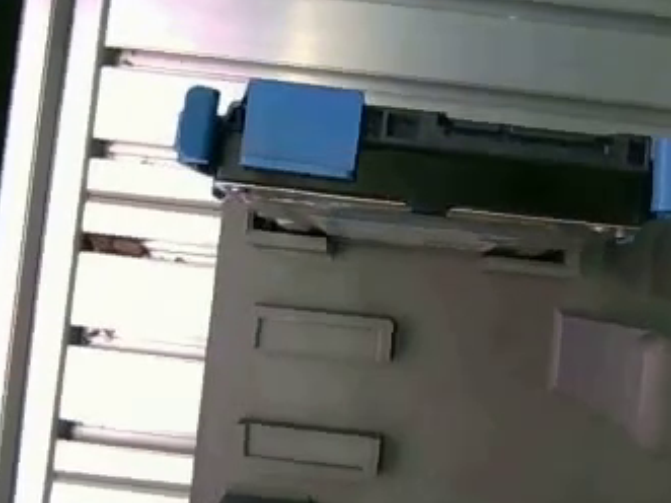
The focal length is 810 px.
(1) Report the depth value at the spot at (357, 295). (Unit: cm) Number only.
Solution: 33.1
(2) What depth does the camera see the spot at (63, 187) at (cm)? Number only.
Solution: 35.0
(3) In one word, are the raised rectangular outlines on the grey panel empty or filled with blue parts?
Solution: Empty
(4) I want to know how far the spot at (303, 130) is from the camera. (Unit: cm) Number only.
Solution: 18.3
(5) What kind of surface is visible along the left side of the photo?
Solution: It is a pale, metallic-looking surface with long parallel grooves.
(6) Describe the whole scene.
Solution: A long black part with blue pieces on it lies across the upper part of the view, next to a flat grey panel with raised rectangular features. Behind and beside them is a pale, grooved surface that is brightly lit on the left.
